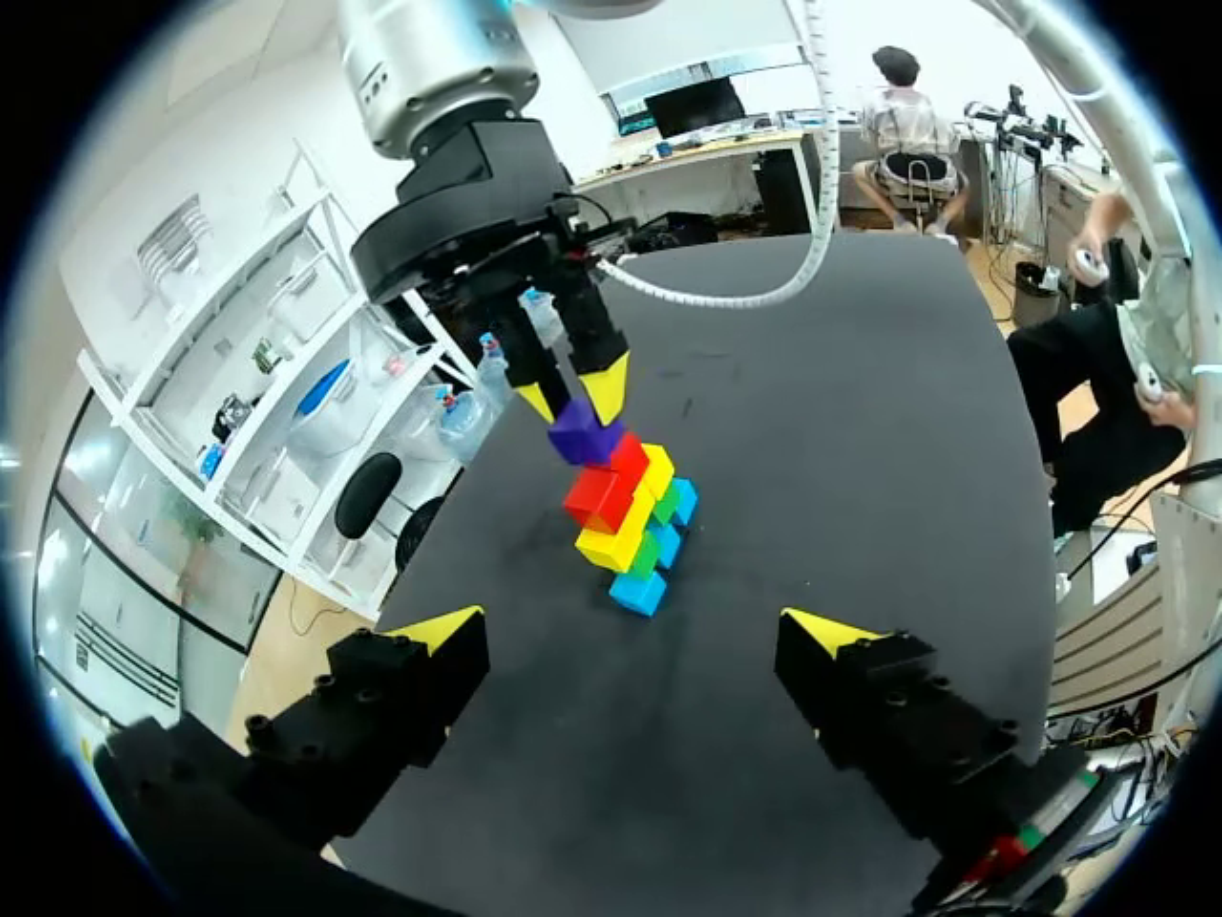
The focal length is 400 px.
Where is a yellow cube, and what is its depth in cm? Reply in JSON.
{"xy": [613, 553], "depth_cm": 26.0}
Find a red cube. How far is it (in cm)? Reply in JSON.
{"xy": [600, 497], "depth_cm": 25.1}
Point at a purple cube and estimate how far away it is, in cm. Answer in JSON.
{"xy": [579, 438], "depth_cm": 23.1}
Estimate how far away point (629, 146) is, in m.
2.447
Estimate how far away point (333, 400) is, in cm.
113.5
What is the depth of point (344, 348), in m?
1.488
